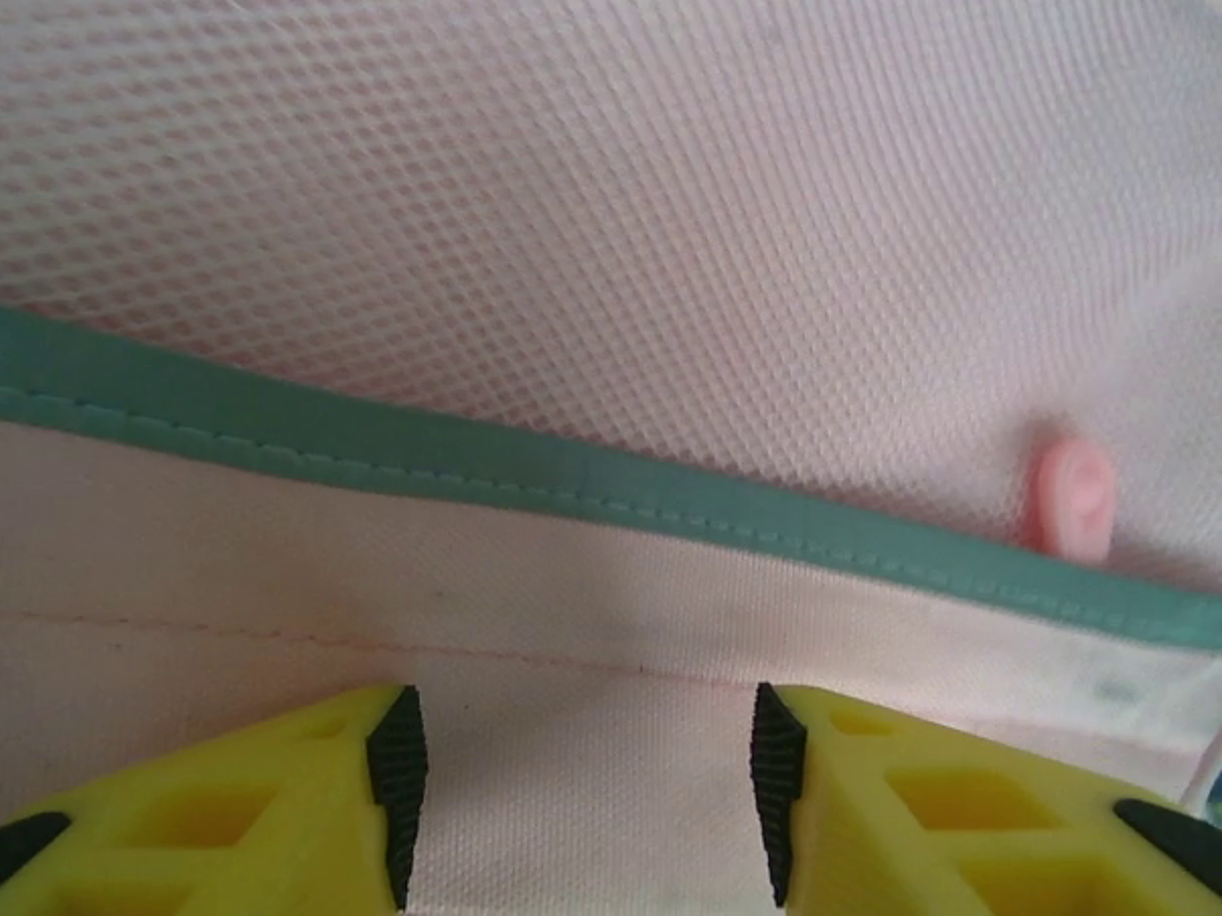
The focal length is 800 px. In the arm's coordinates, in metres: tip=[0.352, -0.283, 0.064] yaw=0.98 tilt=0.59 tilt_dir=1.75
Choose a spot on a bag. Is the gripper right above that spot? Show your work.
Bag: at (574, 187)
Spot straight below the gripper: (562, 703)
Error right in the picture ≈ -0.004 m
Error up in the picture ≈ 0.061 m
Picture right, in the arm's axes = (cos(yaw), sin(yaw)) = (cos(0.98), sin(0.98)) = (0.557, 0.830)
Picture up, in the arm's axes = (-sin(yaw), cos(yaw)) = (-0.830, 0.557)
Move = error right × picture right + error up × picture up = -0.004 × (0.557, 0.830) + 0.061 × (-0.830, 0.557) = (-0.053, 0.031) m
Target = tip + move = (0.352, -0.283) + (-0.053, 0.031) = (0.299, -0.252) m
Distance to move = √((-0.053)² + 0.031²) = 0.061 m
Lined up (within 0.02 m)? 0.061 ≥ 0.02, so no
